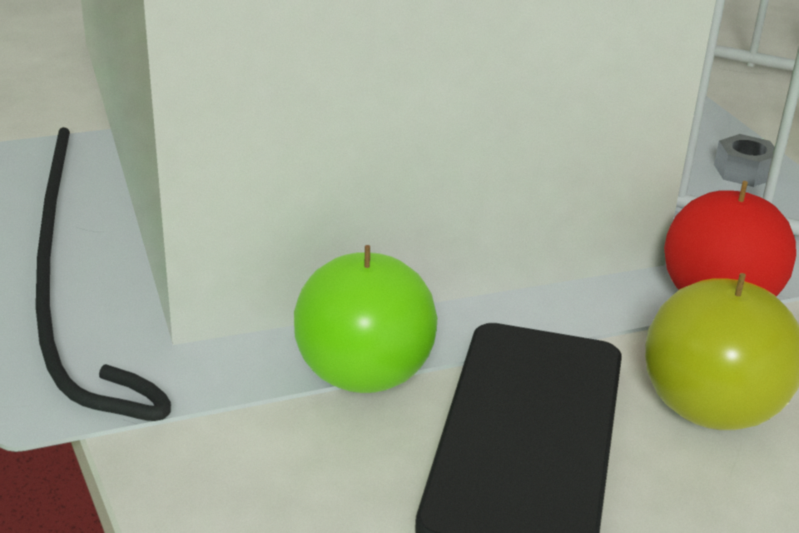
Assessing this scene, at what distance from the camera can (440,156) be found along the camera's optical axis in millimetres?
534

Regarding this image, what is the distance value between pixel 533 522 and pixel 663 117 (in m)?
0.222

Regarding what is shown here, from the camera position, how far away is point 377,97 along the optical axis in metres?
0.507

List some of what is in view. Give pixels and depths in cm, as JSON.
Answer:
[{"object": "nut", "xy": [744, 159], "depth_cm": 68.7}]

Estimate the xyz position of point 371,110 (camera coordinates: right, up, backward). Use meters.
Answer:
(-0.012, 0.068, -0.509)

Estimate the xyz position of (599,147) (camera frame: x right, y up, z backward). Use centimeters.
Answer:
(9.7, 5.7, -56.0)

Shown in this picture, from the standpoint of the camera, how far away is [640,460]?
0.489 metres

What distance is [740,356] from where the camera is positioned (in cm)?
47.0

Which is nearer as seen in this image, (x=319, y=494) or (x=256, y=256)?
(x=319, y=494)

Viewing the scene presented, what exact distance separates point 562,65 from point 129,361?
0.783 feet

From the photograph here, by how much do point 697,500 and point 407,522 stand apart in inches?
4.68

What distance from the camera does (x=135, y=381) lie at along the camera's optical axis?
50.8 centimetres

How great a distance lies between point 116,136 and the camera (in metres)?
0.685

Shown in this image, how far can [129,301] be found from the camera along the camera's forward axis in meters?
0.569

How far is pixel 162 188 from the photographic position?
0.496 m

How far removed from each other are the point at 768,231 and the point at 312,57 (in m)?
0.230

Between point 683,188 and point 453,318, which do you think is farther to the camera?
point 683,188
